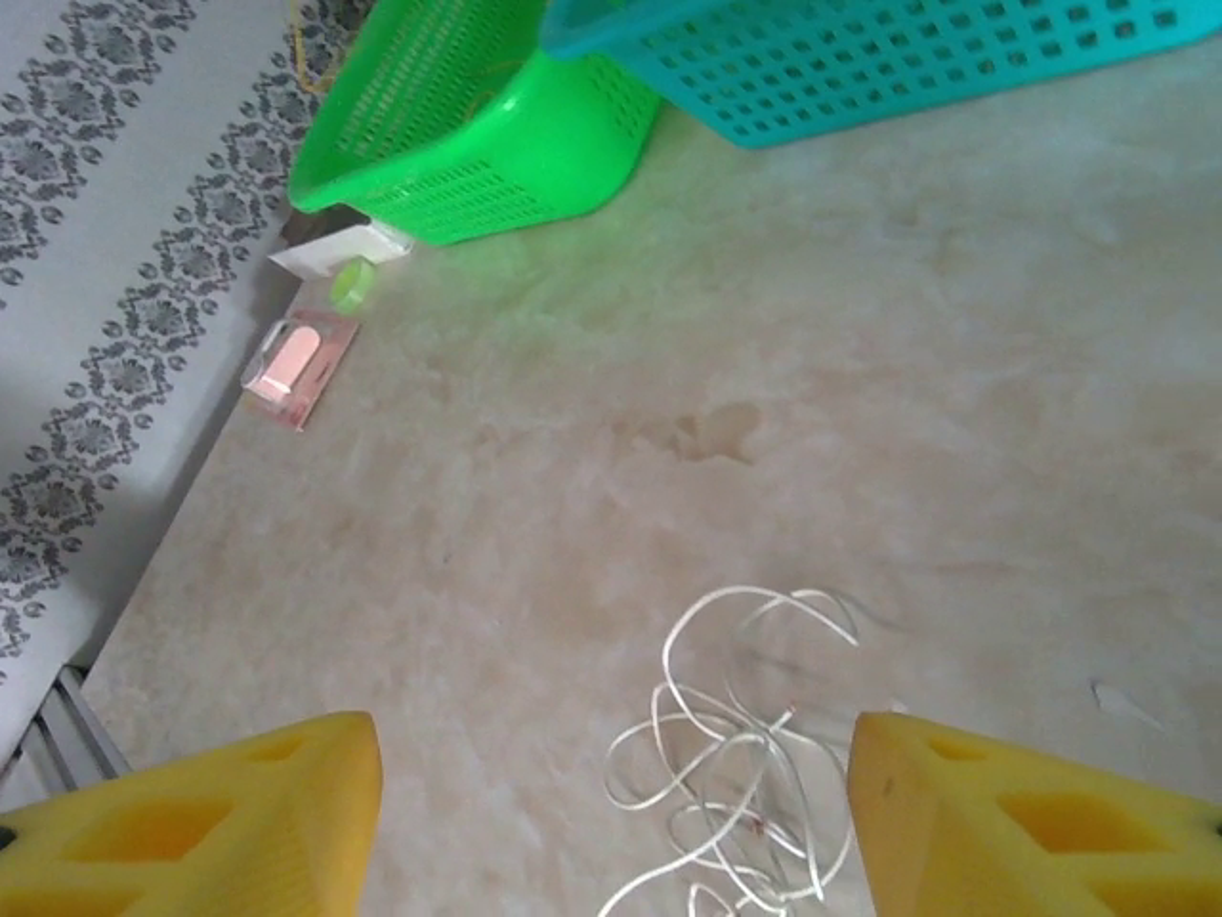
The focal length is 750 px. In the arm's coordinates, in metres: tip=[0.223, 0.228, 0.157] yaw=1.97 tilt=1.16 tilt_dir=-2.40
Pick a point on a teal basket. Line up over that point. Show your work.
Teal basket: at (774, 71)
Where the gripper would land: (966, 857)
Error right in the picture ≈ 0.014 m (measured parallel to the ground, though from here the point appears left of the landing spot)
Error up in the picture ≈ 0.270 m
Picture right, in the arm's axes = (cos(yaw), sin(yaw)) = (cos(1.97), sin(1.97)) = (-0.389, 0.921)
Picture up, in the arm's axes = (-sin(yaw), cos(yaw)) = (-0.921, -0.389)
Move = error right × picture right + error up × picture up = 0.014 × (-0.389, 0.921) + 0.270 × (-0.921, -0.389) = (-0.254, -0.092) m
Goal = tip + move = (0.223, 0.228) + (-0.254, -0.092) = (-0.031, 0.136) m
Distance to move = √((-0.254)² + (-0.092)²) = 0.270 m
Lined up already (within 0.02 m)? 0.270 ≥ 0.02, so no
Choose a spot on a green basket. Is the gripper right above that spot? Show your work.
Green basket: at (455, 134)
Where the gripper would land: (966, 857)
Error right in the picture ≈ -0.120 m
Error up in the picture ≈ 0.298 m
Picture right, in the arm's axes = (cos(yaw), sin(yaw)) = (cos(1.97), sin(1.97)) = (-0.389, 0.921)
Picture up, in the arm's axes = (-sin(yaw), cos(yaw)) = (-0.921, -0.389)
Move = error right × picture right + error up × picture up = -0.120 × (-0.389, 0.921) + 0.298 × (-0.921, -0.389) = (-0.228, -0.226) m
Goal = tip + move = (0.223, 0.228) + (-0.228, -0.226) = (-0.005, 0.002) m
Distance to move = √((-0.228)² + (-0.226)²) = 0.321 m
Lined up (within 0.02 m)? 0.321 ≥ 0.02, so no
